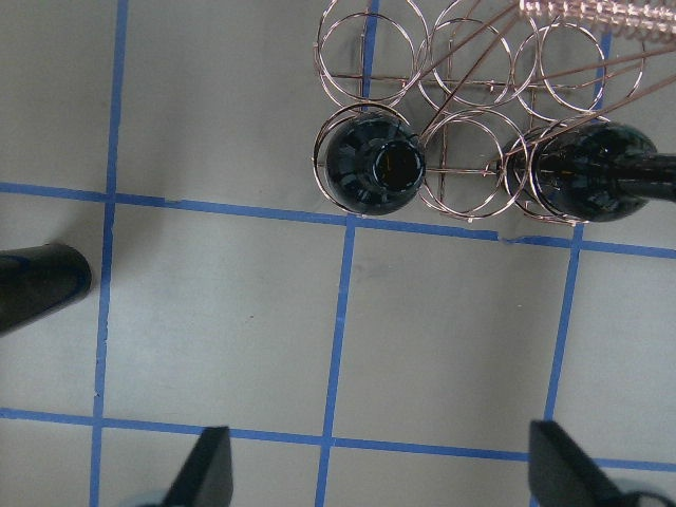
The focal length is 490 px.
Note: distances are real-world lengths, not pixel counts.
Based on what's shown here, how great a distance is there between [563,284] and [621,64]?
0.752ft

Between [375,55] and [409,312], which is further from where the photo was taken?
[409,312]

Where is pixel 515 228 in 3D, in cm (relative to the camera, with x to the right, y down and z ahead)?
(17.7, -2.2, 50.4)

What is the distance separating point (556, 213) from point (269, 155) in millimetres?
271

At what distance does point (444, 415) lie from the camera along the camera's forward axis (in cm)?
52.6

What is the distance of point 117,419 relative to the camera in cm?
51.6

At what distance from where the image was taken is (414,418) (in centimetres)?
52.5

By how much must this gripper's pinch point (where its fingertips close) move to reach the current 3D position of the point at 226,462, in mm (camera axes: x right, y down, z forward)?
(-44, 0, -20)

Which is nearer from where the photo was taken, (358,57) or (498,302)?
(358,57)

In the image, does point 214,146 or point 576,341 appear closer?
point 214,146

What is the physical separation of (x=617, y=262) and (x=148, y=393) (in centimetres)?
51.2

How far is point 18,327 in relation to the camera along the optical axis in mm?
384

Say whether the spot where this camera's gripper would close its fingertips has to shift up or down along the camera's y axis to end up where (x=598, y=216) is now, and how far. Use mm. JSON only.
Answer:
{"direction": "up", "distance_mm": 82}

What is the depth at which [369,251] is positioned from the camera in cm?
50.3

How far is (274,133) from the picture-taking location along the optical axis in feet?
1.596

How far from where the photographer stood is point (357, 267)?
0.505 m

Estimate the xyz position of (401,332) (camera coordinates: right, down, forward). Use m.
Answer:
(0.061, 0.086, 0.514)

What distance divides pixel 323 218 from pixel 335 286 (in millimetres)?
72

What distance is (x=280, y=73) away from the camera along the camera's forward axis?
48.0cm

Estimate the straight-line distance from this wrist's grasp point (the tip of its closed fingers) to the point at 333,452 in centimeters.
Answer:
40.1

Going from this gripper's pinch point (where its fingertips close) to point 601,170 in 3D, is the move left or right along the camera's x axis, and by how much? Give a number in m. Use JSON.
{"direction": "right", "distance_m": 0.149}

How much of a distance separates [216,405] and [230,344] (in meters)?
0.068

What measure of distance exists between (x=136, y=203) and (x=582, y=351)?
49.0cm

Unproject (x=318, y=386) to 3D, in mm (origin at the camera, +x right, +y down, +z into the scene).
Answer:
(-27, 144, 518)

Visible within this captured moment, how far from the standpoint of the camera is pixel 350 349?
0.514m
